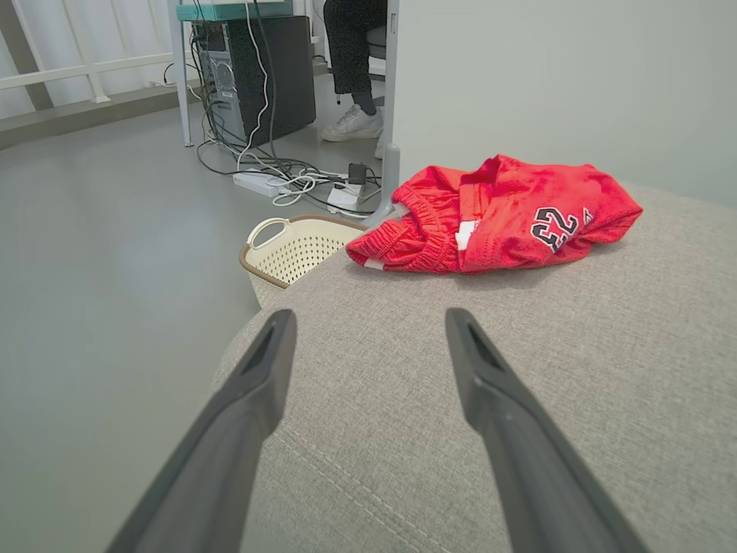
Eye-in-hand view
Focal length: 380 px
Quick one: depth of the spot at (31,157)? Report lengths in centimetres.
175.3 centimetres
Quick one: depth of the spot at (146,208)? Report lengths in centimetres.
129.6 centimetres
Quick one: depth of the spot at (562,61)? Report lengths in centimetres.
66.5 centimetres
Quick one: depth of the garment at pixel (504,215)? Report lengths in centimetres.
28.8 centimetres
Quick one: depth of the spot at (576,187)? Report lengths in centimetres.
28.8 centimetres
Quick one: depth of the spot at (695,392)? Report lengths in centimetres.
19.2 centimetres
